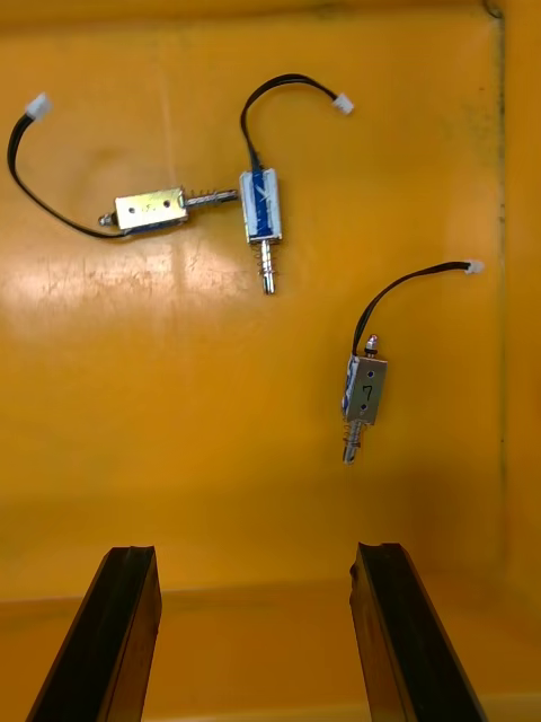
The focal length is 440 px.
Along the viewing direction, how far away is the surface at 384,237?
Options: 0.814 m | 0.203 m | 0.406 m
Answer:
0.203 m
What depth would a depth sensor at the camera report for the surface at 396,276?
Options: 0.105 m | 0.205 m
Answer:
0.205 m
Checking: how far is the surface at 158,59 from my camera right now?
Options: 0.193 m | 0.090 m
Answer:
0.193 m
Tell me how far into the scene the surface at 126,175 sits, measured from the camera.
Options: 0.105 m | 0.198 m
Answer:
0.198 m
Estimate the true distance between the surface at 396,276 and the surface at 524,124.
Options: 0.082 m | 0.021 m | 0.052 m | 0.033 m
Answer:
0.082 m
camera to the surface at 524,124 distance pls
Options: 0.085 m | 0.187 m
Answer:
0.187 m
Estimate, in the real 3D scene, the distance from the surface at 158,59 to the surface at 384,237.
Options: 0.128 m | 0.219 m
Answer:
0.128 m
So how far is the surface at 222,96 from the surface at 126,175?
Options: 0.055 m | 0.032 m
Answer:
0.055 m
